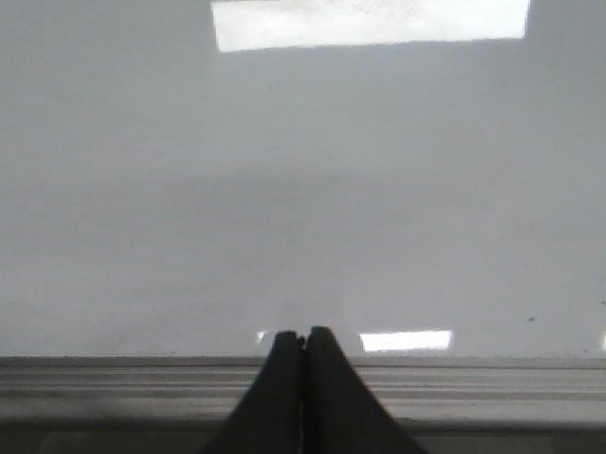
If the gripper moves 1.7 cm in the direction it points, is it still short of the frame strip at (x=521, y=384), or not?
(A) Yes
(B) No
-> A
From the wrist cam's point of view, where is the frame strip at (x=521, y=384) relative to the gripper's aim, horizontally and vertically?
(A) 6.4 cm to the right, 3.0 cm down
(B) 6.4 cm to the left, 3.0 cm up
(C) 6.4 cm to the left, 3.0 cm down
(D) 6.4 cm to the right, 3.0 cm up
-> A
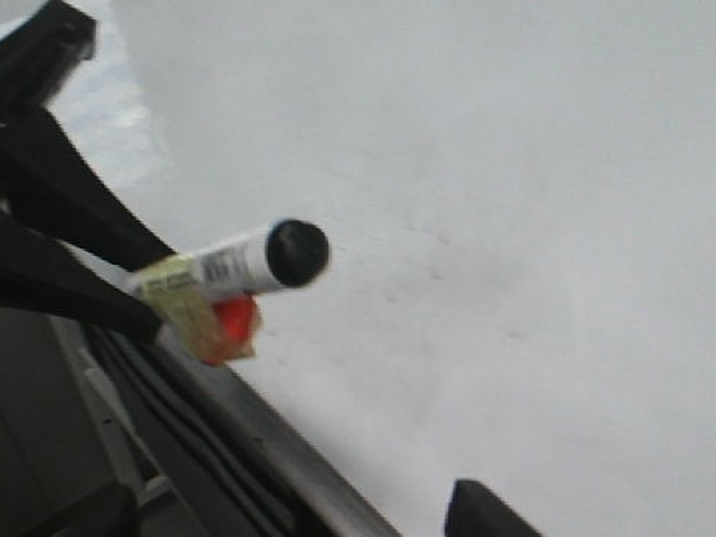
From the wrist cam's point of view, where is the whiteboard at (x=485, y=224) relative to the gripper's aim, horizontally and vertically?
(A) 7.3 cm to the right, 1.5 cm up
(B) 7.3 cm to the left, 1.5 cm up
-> A
